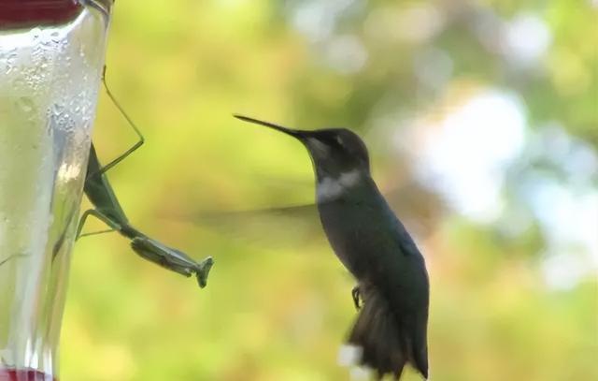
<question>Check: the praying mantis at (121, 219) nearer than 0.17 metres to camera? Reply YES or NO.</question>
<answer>NO</answer>
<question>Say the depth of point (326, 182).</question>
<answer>0.356 metres</answer>
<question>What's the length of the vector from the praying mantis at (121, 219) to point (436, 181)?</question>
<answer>0.079 metres</answer>
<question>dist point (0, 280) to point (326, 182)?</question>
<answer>0.079 metres</answer>
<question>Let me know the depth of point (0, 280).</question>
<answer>0.328 metres</answer>
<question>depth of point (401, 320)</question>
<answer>0.356 metres</answer>
